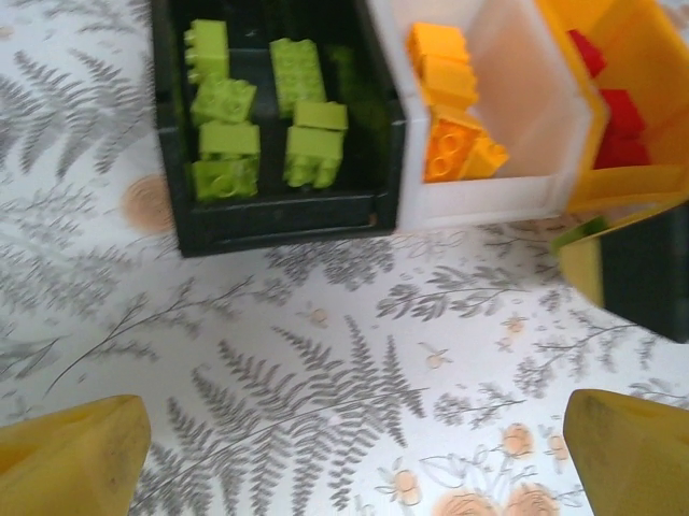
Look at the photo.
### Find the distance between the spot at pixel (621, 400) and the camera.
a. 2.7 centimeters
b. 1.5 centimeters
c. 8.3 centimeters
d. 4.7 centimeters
c

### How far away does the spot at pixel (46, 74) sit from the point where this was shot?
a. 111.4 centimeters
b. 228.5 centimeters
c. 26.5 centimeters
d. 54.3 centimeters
c

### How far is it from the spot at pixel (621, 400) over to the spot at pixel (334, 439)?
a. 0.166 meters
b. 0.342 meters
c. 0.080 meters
a

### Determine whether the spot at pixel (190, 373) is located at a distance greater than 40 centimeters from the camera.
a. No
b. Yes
a

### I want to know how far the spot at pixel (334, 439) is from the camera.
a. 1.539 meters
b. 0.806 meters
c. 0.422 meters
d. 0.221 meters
d

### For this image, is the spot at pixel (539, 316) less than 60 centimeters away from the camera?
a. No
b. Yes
b

